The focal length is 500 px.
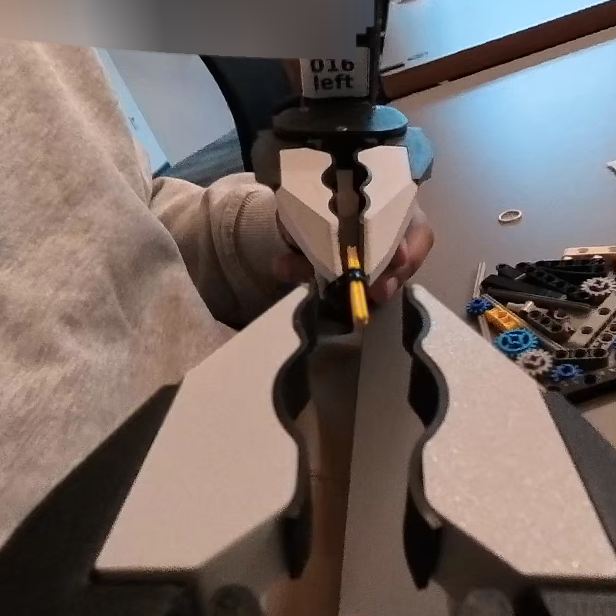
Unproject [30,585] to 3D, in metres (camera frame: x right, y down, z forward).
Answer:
(-0.034, 0.034, 0.064)

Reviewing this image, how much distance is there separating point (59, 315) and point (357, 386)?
149 millimetres

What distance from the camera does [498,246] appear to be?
0.327 meters

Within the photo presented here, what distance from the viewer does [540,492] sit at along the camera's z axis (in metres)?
0.069

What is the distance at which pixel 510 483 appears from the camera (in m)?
0.071

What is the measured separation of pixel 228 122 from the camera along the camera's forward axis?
4614 mm

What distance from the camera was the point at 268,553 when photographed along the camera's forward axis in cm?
6.9

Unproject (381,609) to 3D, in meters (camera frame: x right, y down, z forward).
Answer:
(0.027, 0.107, 0.168)

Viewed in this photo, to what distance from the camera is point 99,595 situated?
62mm

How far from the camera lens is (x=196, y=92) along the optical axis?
4.433 m

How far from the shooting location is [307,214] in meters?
0.205

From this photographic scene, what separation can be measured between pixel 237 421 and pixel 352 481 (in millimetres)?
148

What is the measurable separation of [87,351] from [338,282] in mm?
124

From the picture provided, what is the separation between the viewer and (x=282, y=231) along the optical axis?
29.3 centimetres

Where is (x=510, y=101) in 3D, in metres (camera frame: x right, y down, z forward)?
(0.238, -0.237, 0.566)
